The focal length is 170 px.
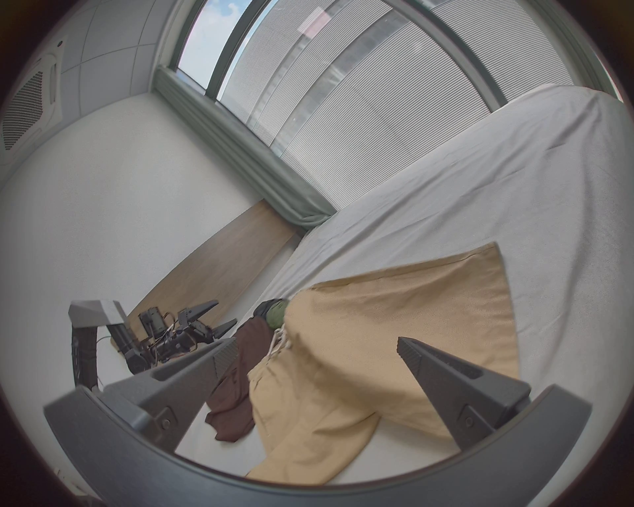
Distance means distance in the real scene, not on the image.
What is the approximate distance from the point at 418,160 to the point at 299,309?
0.939m

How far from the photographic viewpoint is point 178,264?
815mm

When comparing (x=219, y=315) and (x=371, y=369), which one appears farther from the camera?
(x=219, y=315)

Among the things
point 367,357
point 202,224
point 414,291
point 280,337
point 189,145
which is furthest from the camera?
point 189,145

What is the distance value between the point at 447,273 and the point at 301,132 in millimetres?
1300

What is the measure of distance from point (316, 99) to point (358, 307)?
1276mm

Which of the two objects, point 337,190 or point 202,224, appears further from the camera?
point 337,190

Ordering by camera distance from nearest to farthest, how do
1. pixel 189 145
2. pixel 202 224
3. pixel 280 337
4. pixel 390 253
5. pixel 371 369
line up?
pixel 371 369 < pixel 390 253 < pixel 280 337 < pixel 202 224 < pixel 189 145

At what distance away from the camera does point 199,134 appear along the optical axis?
1.183 meters

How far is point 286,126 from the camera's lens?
1.094 metres

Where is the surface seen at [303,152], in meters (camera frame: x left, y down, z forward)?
(0.104, -0.765, 1.185)

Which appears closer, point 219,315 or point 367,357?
point 367,357

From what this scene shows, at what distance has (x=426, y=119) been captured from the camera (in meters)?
0.725

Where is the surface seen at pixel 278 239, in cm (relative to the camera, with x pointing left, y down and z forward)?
(29.1, -10.9, 128.6)

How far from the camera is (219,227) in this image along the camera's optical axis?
42.51 inches

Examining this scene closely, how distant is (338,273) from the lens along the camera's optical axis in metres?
0.484

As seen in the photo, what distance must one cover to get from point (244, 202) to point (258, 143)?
47.7cm

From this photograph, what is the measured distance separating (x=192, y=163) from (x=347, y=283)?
59.90 inches

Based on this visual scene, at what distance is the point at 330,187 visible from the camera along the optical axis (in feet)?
4.176

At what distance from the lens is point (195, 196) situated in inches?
41.03

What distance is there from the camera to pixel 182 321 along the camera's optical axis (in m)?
0.287

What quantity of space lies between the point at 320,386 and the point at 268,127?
1568 mm

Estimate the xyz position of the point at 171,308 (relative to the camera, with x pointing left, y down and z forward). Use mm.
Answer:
(765, 285, 705)
